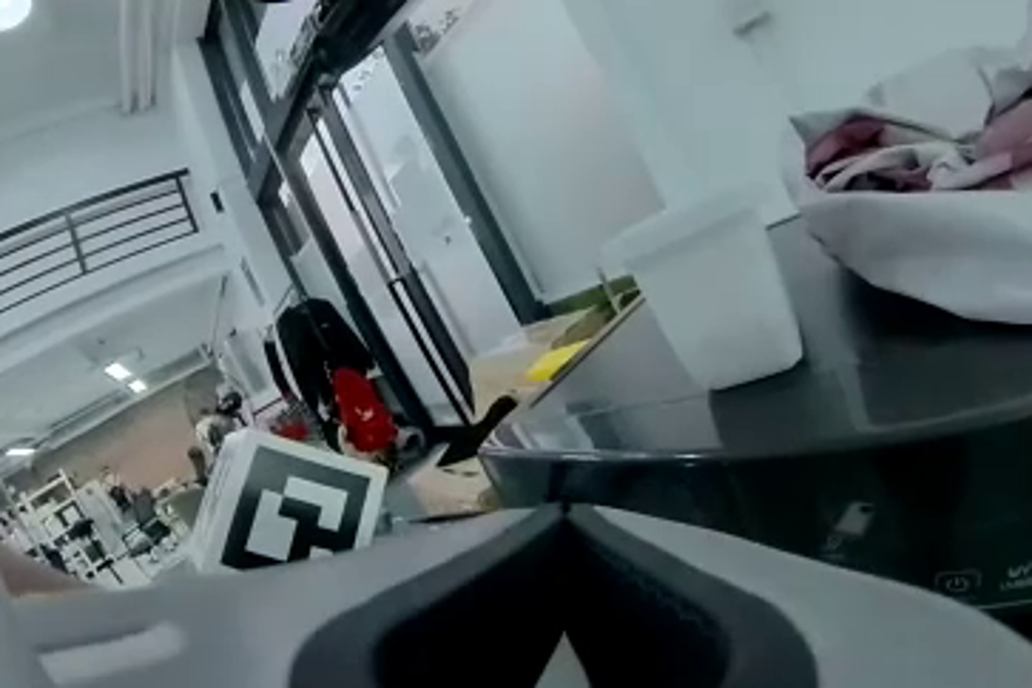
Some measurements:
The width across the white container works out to 5.8cm.
